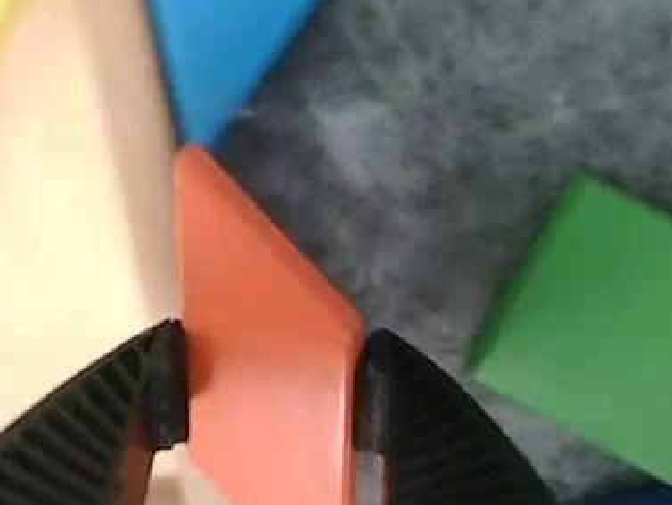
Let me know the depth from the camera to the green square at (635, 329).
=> 125 millimetres.
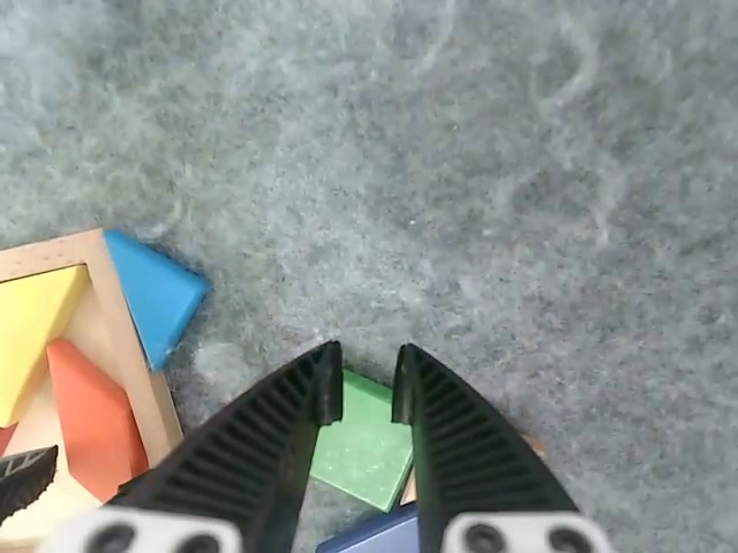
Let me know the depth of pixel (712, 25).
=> 133 millimetres.
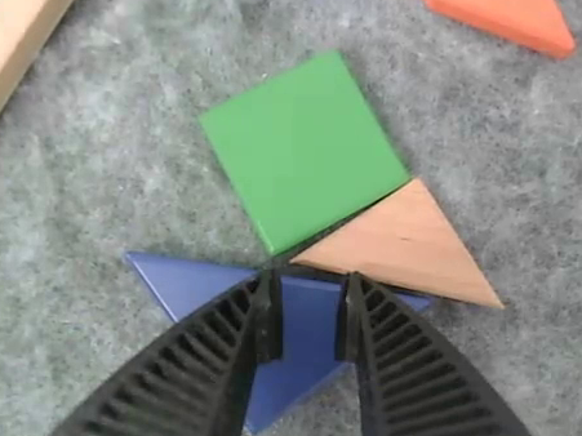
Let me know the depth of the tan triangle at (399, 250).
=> 129 millimetres.
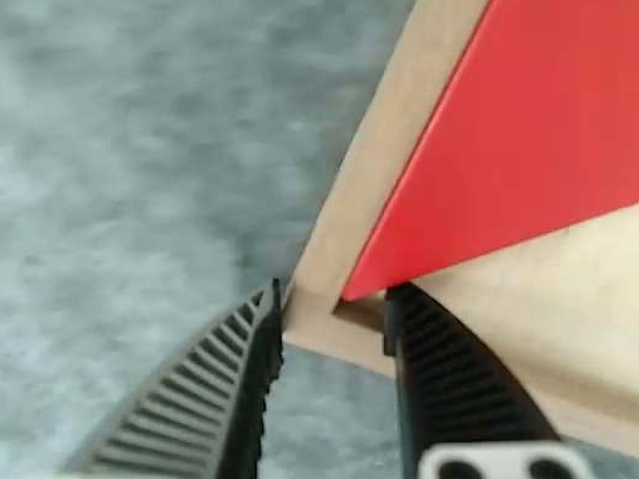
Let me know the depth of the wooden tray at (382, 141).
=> 99 millimetres.
